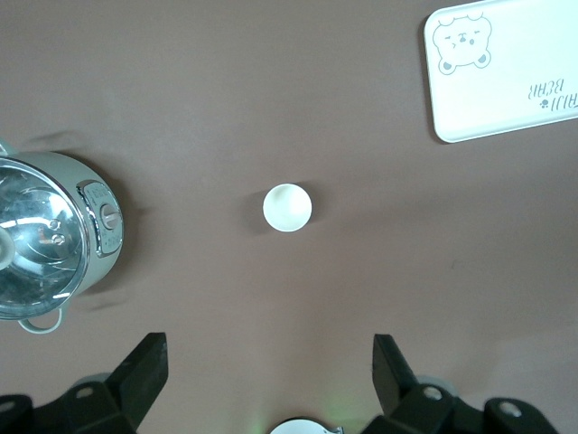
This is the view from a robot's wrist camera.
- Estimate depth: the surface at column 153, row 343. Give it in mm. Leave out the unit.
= 139
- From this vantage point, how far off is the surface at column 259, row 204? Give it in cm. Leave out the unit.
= 63.8
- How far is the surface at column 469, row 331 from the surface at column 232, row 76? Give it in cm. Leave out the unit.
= 66.9
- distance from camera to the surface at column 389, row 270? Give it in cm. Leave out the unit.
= 67.4
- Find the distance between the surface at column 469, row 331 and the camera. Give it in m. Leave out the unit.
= 0.708
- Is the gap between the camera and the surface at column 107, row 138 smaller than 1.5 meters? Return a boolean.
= True
